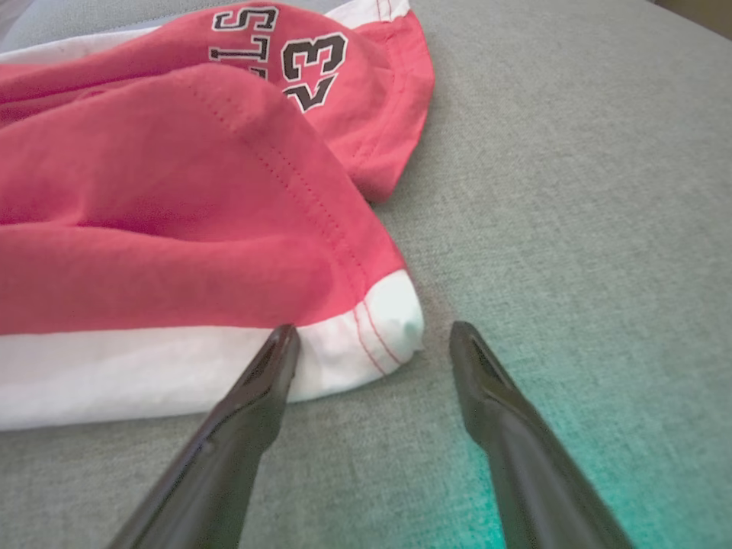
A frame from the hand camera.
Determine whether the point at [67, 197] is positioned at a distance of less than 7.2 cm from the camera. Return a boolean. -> False
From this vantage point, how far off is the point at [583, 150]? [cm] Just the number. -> 14.3
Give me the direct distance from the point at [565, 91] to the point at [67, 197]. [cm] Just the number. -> 19.1
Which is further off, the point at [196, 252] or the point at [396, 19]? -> point at [396, 19]
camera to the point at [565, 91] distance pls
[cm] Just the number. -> 16.9
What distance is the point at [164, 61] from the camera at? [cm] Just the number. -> 14.9
